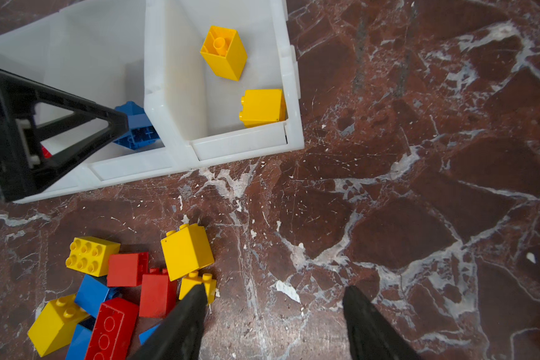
<question>Splitting the image with a vertical line between the yellow brick at pixel (91,250) and the yellow lego at pixel (222,51), is the yellow brick at pixel (91,250) in the left or right part?</question>
<answer>left</answer>
<question>The yellow brick at pixel (91,250) lands on which side, right or left, if the image is flipped side-to-side?</question>
<answer>right</answer>
<question>Which has fewer pixel columns between it and the image's right edge: the yellow lego at pixel (222,51) or the blue lego at pixel (95,293)?</question>
<answer>the yellow lego</answer>
